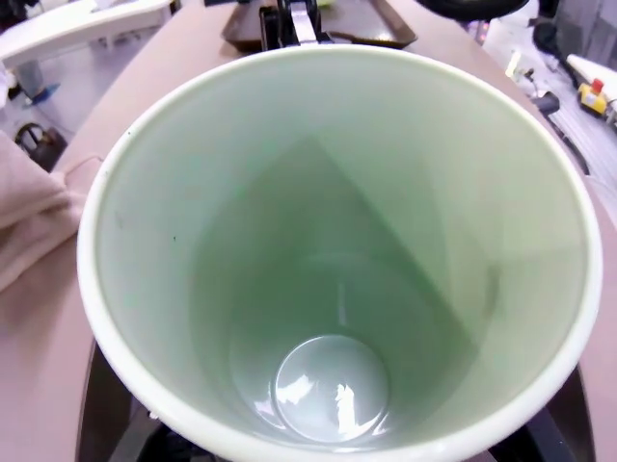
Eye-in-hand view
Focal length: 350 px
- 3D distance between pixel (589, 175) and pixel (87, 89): 3.11 metres
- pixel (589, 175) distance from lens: 0.53 metres
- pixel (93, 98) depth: 2.16 metres
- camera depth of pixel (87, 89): 2.27 metres
